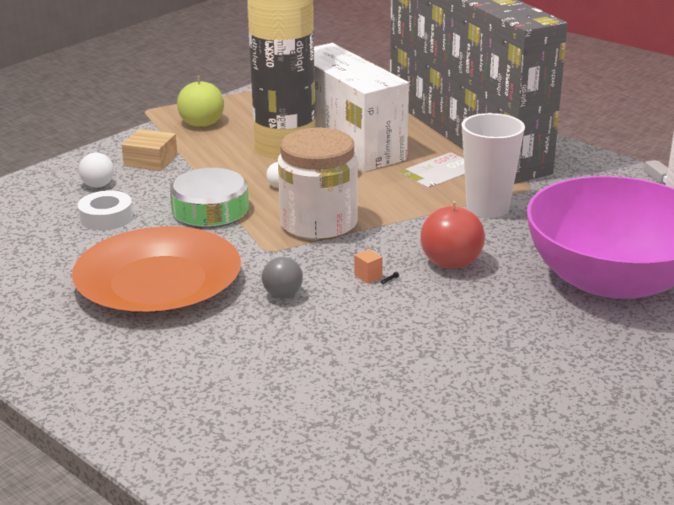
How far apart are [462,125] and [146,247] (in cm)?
35.7

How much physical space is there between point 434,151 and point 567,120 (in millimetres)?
2532

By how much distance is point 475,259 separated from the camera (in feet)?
3.703

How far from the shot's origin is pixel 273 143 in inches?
53.46

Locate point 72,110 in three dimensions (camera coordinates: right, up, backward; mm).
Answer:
(-916, 493, -3918)

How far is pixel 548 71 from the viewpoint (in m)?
1.251

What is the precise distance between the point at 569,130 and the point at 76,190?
8.790 feet

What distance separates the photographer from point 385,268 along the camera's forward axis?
1.138 meters

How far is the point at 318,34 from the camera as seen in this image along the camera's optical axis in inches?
180.87

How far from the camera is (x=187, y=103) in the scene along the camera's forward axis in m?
1.421

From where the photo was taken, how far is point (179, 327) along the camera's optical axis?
104.8 centimetres

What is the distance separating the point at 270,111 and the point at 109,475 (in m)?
0.587

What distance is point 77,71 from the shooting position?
4247mm

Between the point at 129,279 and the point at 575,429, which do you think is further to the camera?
the point at 129,279

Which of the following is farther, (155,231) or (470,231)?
(155,231)

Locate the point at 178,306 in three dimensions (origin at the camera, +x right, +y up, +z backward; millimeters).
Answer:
(-147, -50, -1044)

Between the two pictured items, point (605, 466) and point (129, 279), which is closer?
point (605, 466)
